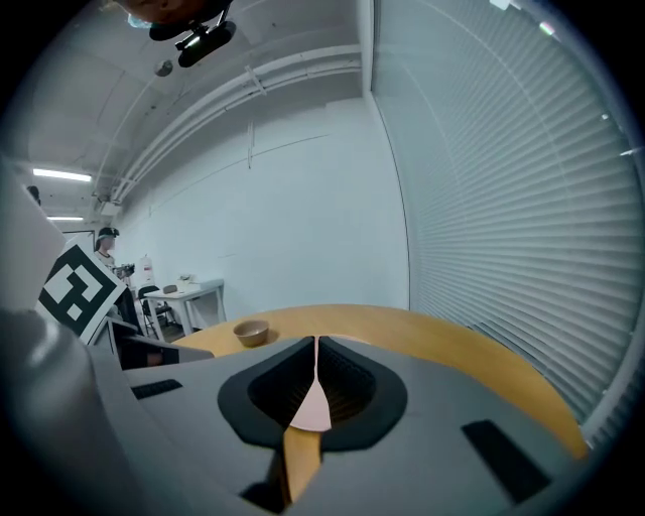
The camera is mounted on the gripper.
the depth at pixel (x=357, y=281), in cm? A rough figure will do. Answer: 129cm
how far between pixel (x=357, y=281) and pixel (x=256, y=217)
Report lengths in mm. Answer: 1168mm
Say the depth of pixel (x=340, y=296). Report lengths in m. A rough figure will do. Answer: 1.33m
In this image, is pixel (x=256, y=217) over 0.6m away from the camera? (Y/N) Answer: Y
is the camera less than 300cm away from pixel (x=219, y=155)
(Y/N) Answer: Y
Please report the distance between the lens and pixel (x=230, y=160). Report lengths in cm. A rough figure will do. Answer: 150cm
